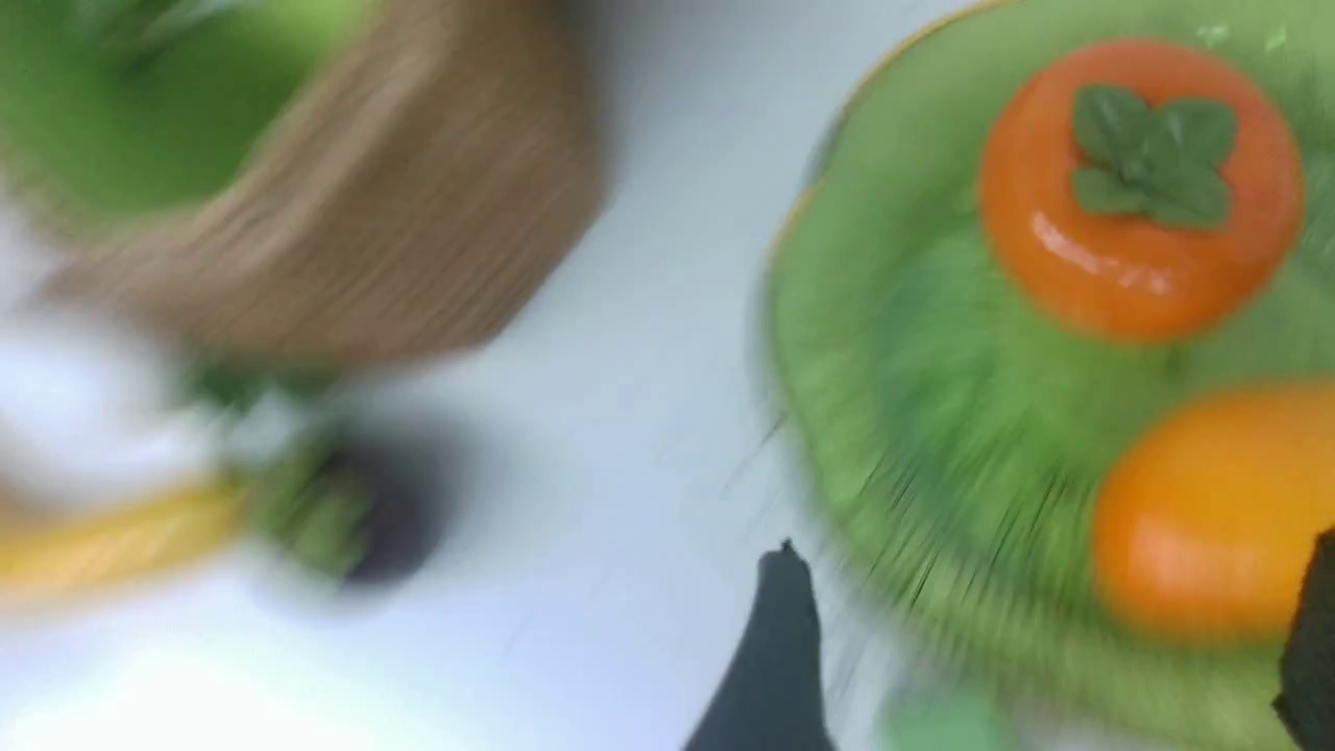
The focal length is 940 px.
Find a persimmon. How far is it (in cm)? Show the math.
Pixel: (1142, 175)
Edges: (1031, 79), (1249, 297)
Apparent span = √((1249 − 1031)² + (297 − 79)²) = 308 px
True span ≈ 8.2 cm
Distance from the camera = focal length × true span / apparent span = 940 × 8.2 / 308 = 25.0 cm
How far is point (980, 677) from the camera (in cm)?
27.5
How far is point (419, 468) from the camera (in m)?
0.361
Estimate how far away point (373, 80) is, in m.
0.257
